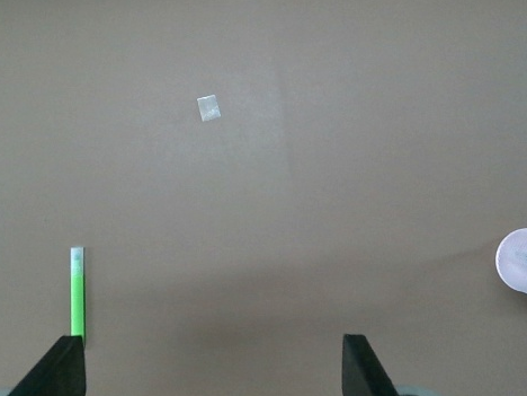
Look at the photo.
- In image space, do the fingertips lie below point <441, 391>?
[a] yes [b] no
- [b]
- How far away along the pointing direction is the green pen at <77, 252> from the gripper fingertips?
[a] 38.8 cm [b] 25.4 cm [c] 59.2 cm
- [a]
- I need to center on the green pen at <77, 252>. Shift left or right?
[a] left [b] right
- [a]
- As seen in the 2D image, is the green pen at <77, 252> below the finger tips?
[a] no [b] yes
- [a]
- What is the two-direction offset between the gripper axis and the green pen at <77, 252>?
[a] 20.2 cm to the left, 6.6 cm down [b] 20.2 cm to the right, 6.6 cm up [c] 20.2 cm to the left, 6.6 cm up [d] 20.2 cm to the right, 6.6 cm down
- [a]
